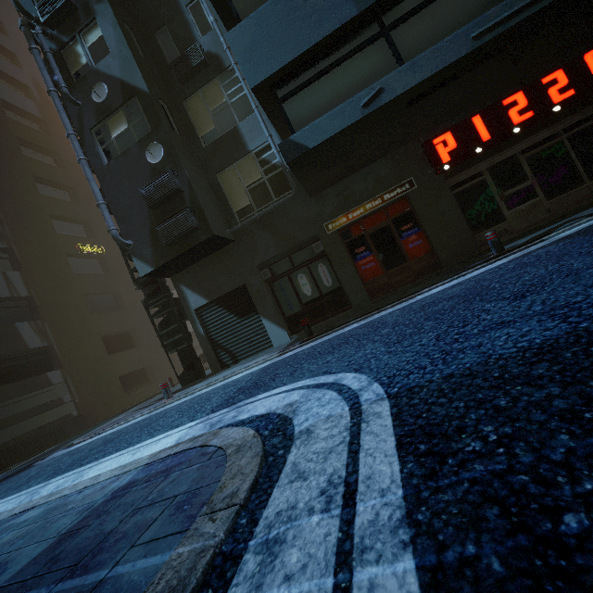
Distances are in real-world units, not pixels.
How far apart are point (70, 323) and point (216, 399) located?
17.8 meters

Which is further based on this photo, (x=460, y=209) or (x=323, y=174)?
(x=460, y=209)

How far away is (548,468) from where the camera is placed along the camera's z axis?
94 centimetres

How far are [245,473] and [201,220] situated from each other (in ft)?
27.8

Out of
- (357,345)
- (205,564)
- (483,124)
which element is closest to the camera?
(205,564)

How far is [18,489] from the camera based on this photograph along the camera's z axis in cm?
564

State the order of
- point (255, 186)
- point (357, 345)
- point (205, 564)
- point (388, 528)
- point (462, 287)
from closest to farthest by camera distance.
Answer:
1. point (388, 528)
2. point (205, 564)
3. point (357, 345)
4. point (462, 287)
5. point (255, 186)

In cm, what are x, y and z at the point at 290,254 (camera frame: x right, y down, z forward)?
(-21, -147, 1035)

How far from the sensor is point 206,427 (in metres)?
3.62

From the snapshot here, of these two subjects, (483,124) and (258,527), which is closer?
(258,527)

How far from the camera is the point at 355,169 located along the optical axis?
9.12 metres

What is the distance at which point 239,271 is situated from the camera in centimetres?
1055

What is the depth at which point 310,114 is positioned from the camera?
706 centimetres

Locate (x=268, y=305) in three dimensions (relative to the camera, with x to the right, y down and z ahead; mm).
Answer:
(-987, 308, 10359)

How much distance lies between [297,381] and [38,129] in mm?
31522

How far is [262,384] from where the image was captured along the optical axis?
4730 mm

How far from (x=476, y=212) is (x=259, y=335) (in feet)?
26.3

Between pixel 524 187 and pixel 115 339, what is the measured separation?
24.2m

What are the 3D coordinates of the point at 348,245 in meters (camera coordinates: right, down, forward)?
(1.73, -1.70, 9.77)

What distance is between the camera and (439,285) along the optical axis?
266 inches

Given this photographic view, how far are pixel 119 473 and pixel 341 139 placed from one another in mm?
7398

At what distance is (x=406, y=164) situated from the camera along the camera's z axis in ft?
29.7

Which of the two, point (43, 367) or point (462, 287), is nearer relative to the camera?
point (462, 287)
